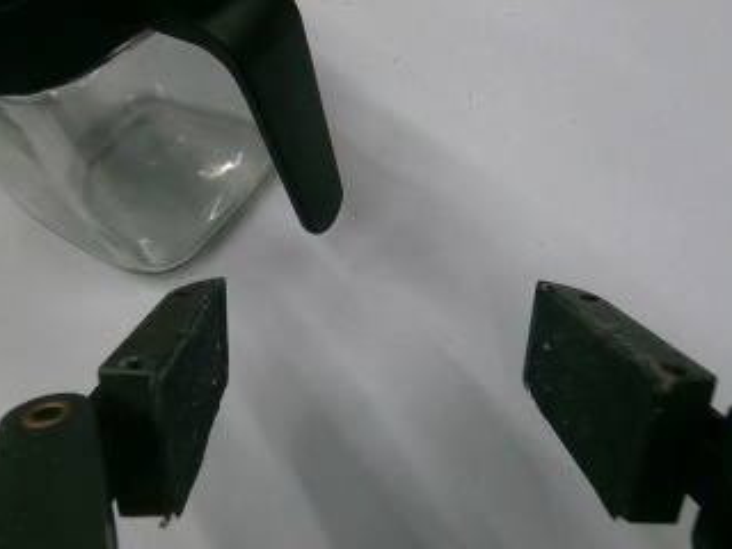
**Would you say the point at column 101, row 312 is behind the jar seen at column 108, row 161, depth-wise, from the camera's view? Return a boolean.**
false

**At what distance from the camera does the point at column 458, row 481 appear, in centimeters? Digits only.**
11.2

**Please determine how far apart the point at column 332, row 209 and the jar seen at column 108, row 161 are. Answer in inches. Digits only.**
3.6

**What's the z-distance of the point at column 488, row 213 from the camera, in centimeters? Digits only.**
14.8

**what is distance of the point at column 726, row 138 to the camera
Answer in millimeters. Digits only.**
159

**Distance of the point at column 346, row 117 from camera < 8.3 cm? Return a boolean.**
false

